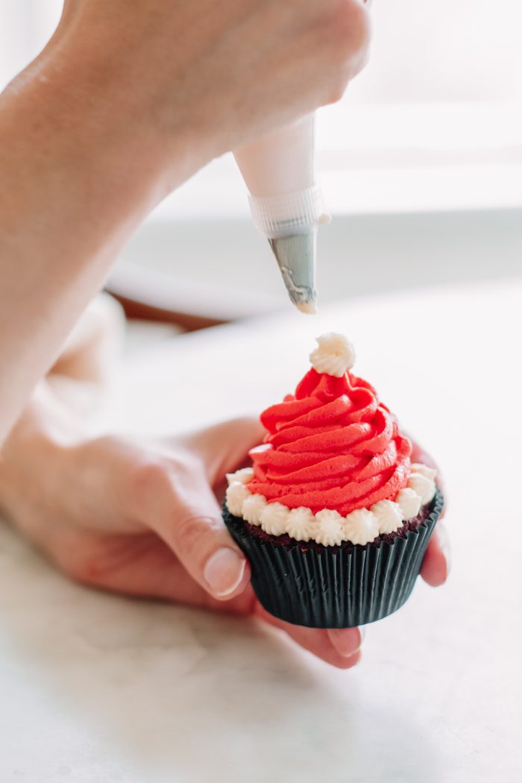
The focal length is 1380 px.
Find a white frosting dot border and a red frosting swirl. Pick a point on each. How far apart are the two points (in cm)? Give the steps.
White frosting dot border: at (329, 517), depth ≈ 44.0 cm
Red frosting swirl: at (331, 448), depth ≈ 45.1 cm
Difference in the image plane ≈ 2.2 cm
Depth difference = 45.1 − 44.0 = 1.1 cm
Straight-line distance = √(difference in the image plane² + depth difference²) = √(2.2² + 1.1²) = 2.5 cm
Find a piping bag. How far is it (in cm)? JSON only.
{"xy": [287, 202], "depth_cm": 39.5}
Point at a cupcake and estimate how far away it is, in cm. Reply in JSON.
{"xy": [332, 502], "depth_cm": 44.4}
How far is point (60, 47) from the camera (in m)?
0.34
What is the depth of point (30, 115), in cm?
34.4
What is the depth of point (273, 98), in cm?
34.9
